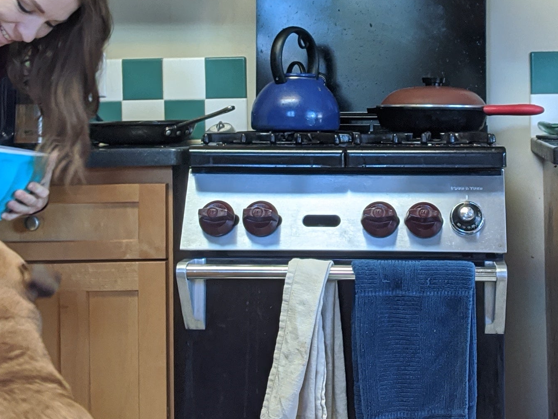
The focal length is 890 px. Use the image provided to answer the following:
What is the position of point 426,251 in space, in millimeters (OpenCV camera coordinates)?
(280, 77, 1679)

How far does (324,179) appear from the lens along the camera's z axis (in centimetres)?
171

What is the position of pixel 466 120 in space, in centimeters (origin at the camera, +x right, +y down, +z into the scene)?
(41, -19, 189)

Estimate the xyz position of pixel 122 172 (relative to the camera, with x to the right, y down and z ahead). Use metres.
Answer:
(-0.31, -0.08, 1.81)

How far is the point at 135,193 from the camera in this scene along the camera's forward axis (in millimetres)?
1812

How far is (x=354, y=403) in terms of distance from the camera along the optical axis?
5.59ft

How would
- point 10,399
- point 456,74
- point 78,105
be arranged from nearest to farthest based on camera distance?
point 10,399 < point 78,105 < point 456,74

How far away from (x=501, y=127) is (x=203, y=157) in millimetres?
965

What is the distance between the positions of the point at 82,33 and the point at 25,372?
0.58 m

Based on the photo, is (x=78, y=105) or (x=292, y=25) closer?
(x=78, y=105)

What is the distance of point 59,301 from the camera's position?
1863 millimetres

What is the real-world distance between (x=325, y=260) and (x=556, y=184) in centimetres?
56

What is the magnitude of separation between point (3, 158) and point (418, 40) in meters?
1.17

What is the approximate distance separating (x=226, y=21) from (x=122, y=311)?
913 mm

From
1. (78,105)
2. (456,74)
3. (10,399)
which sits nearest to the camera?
(10,399)

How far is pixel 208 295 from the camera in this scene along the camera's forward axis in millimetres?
1761

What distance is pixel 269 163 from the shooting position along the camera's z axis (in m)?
1.72

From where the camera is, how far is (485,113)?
188 centimetres

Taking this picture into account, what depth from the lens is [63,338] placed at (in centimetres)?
187

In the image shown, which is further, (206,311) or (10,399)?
(206,311)

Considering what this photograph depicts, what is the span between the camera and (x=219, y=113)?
2089mm

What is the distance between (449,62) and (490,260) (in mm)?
776

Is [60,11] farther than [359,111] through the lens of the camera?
No
